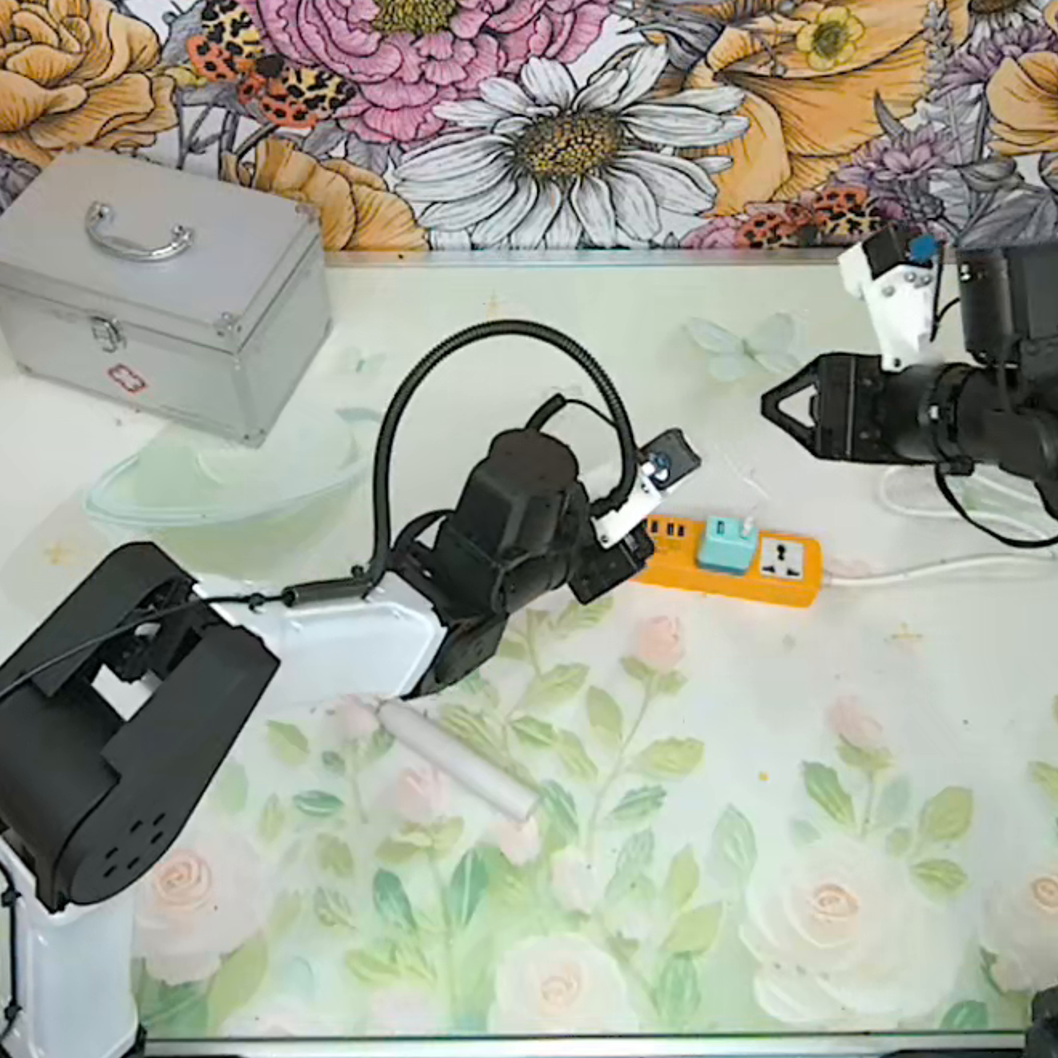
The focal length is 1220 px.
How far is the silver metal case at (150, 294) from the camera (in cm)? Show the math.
Real span: about 20.6 cm
Edge pixels: (131, 408), (170, 179)
Apparent span = sqrt((170 - 131)^2 + (408 - 179)^2) = 232 px
Depth = focal length * real span / apparent span = 1220 * 20.6 / 232 = 108.3 cm
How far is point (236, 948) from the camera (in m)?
0.824
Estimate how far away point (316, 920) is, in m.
0.835
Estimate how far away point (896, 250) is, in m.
0.743
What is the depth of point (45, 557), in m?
1.023
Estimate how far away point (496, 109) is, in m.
1.136
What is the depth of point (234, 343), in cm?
98.9
